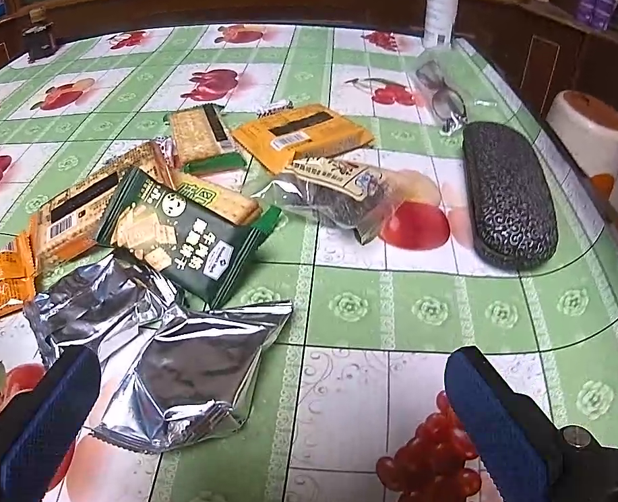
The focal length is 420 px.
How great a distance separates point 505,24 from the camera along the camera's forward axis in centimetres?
110.9

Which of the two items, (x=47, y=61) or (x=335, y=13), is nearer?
(x=47, y=61)

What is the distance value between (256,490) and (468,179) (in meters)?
0.25

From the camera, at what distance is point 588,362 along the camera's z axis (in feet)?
0.65

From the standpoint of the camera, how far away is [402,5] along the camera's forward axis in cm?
111.3

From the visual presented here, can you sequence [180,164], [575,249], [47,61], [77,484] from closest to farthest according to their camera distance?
[77,484] < [575,249] < [180,164] < [47,61]

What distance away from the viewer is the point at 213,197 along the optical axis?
0.27 metres

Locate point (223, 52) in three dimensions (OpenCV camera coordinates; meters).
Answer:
(-0.114, -0.272, 0.516)

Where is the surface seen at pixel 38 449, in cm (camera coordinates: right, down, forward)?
(-5.4, 4.2, 6.5)

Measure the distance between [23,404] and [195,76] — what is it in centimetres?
46.8

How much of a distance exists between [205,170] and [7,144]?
26.6 cm

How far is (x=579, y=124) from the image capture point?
3.152 feet

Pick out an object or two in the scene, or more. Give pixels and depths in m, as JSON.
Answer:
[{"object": "silver bag", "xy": [192, 378], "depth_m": 0.183}]

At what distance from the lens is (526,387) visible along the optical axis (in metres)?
0.20

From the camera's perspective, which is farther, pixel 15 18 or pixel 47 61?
pixel 15 18

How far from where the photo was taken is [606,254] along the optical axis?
0.22 m

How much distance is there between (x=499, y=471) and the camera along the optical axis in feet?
0.25

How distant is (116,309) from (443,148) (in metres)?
0.30
